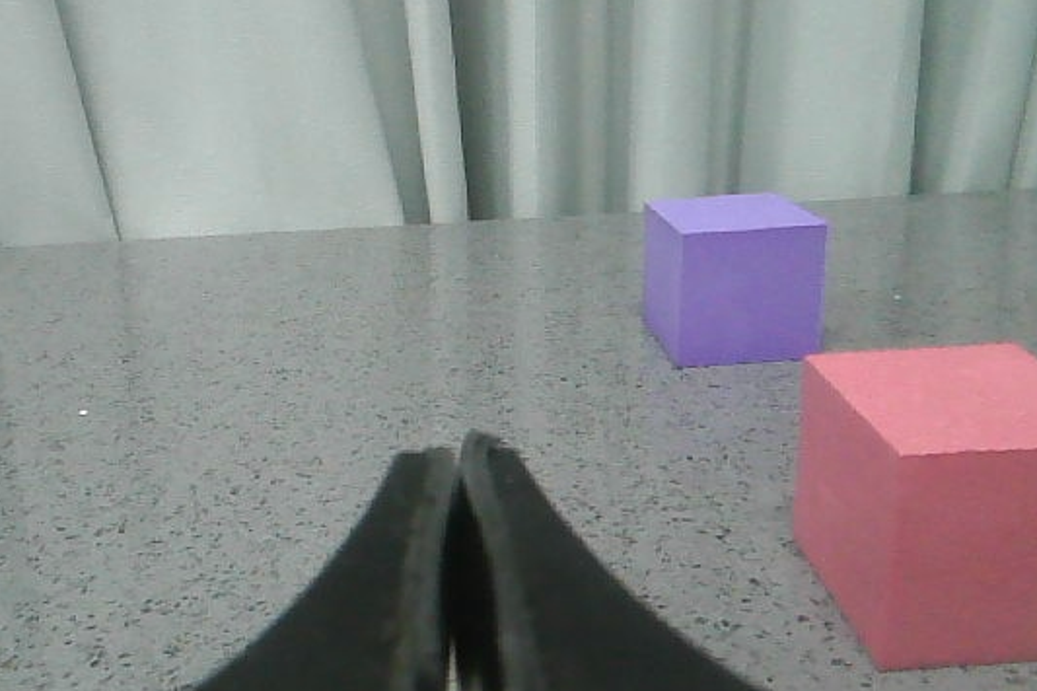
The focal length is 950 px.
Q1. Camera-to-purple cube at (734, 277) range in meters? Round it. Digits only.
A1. 0.39

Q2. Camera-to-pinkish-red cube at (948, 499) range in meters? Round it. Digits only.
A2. 0.22

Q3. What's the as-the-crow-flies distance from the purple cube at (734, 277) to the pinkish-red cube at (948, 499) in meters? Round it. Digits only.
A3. 0.19

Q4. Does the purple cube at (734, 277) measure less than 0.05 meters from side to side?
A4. no

